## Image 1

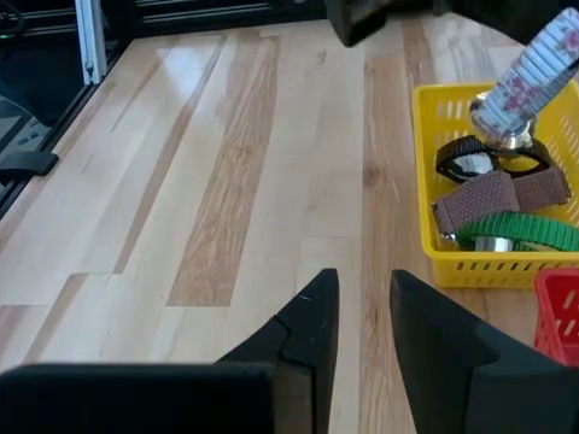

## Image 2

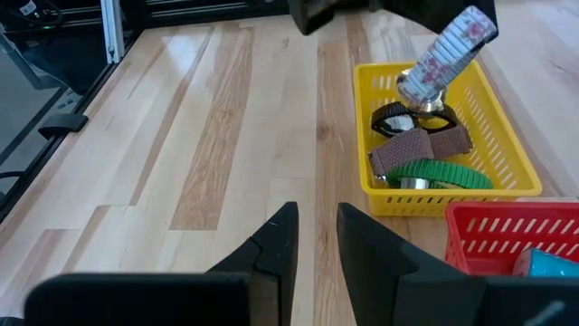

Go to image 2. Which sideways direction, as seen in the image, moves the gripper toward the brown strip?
Right

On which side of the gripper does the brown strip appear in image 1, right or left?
Right

